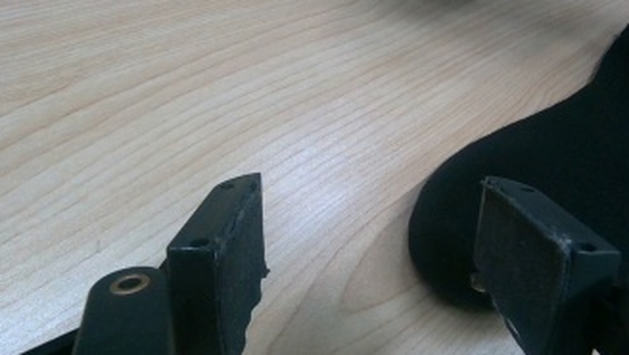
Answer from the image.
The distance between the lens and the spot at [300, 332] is 12.0 cm.
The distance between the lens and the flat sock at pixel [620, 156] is 18.8 cm.
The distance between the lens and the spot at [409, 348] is 12.2 cm.
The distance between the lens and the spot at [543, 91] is 21.8 cm.
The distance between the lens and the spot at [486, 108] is 20.0 cm.
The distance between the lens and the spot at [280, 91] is 18.4 cm.
